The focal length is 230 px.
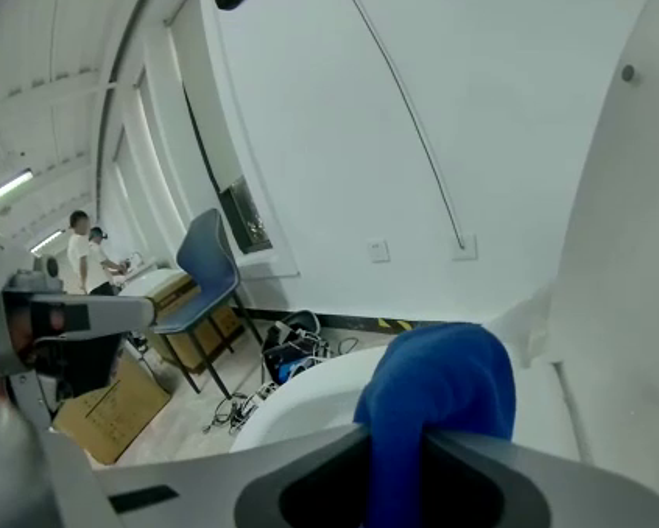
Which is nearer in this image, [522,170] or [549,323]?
[549,323]

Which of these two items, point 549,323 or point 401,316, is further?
point 401,316

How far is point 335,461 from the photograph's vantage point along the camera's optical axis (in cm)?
6.3

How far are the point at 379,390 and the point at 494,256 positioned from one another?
74.7cm

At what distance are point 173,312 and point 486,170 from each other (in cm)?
153.3

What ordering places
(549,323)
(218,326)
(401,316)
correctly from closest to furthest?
(549,323) < (401,316) < (218,326)

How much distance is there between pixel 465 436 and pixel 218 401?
4.353 feet

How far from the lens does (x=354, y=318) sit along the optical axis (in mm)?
1144

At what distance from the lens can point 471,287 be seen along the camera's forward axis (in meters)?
0.725

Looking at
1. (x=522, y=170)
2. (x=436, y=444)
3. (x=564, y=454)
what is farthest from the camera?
(x=522, y=170)

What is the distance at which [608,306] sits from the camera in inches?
4.32

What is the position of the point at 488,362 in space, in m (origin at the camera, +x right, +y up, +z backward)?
(0.077, -0.047, -0.091)

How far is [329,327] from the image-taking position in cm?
129.3

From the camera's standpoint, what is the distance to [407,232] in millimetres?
815

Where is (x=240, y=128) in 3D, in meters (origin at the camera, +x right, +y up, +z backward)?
(-0.440, 0.645, -1.101)

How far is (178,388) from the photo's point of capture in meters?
1.309

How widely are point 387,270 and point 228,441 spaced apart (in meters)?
0.965

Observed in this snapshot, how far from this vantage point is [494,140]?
1.722 feet

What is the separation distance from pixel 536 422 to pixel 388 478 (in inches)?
7.27

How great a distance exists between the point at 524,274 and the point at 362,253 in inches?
24.44

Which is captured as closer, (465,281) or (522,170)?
(522,170)

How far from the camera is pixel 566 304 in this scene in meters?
0.170

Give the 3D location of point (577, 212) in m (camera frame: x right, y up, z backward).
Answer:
(0.248, 0.069, -0.162)
